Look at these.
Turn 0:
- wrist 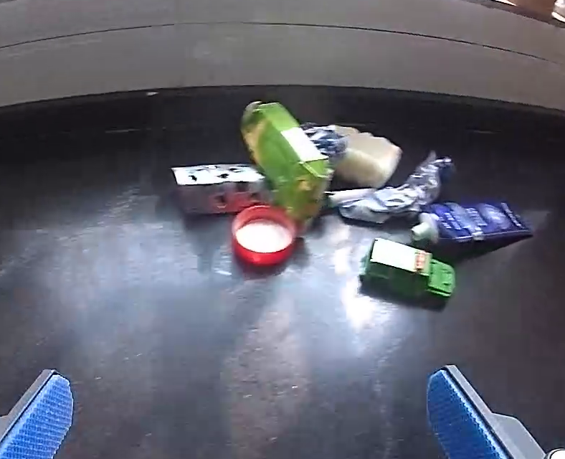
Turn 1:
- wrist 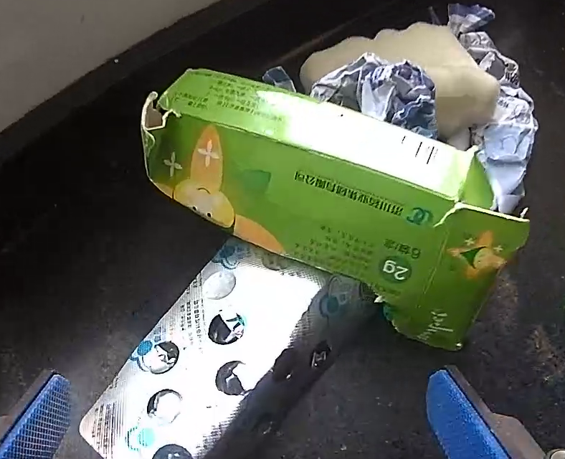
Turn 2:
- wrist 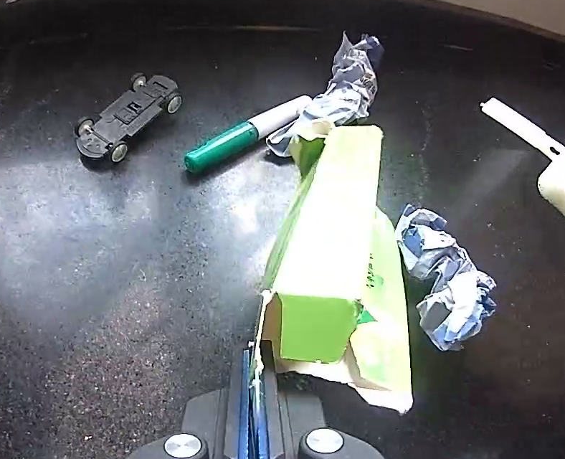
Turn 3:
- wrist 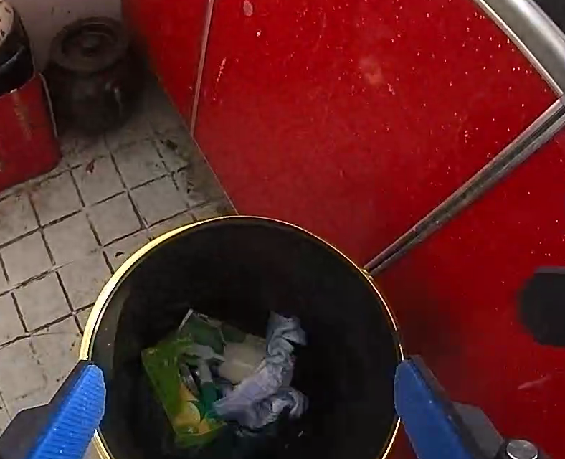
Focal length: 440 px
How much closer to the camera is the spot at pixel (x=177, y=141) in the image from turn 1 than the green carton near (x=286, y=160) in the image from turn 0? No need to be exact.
9in

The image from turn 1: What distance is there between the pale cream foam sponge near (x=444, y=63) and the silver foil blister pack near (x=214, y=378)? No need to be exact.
6in

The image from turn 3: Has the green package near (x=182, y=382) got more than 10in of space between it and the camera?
Yes

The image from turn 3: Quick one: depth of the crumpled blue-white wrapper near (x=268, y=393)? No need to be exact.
17in

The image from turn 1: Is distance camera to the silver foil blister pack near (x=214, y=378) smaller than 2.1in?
No

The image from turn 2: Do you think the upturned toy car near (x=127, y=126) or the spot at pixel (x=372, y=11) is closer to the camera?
The upturned toy car near (x=127, y=126)

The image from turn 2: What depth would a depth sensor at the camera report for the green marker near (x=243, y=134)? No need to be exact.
10in

